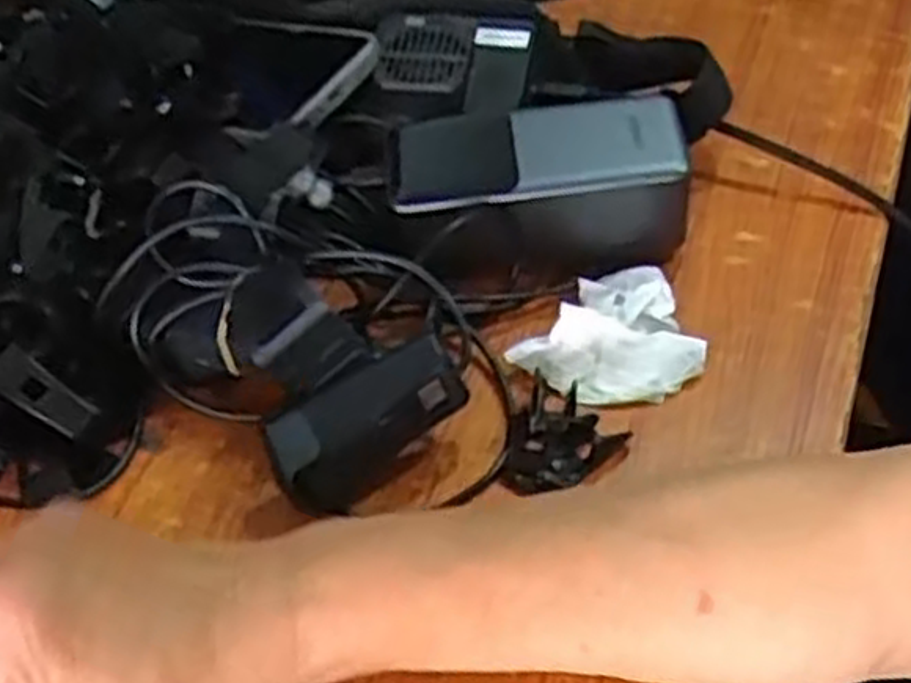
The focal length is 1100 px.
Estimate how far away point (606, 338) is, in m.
0.454
